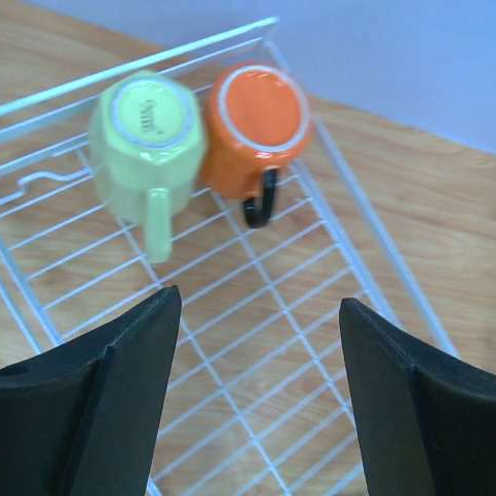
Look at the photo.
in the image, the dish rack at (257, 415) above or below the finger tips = below
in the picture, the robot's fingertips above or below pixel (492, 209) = below
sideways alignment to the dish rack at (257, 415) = 0.003 meters left
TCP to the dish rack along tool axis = 0.047 meters
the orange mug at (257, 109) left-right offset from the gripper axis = 0.006 meters left
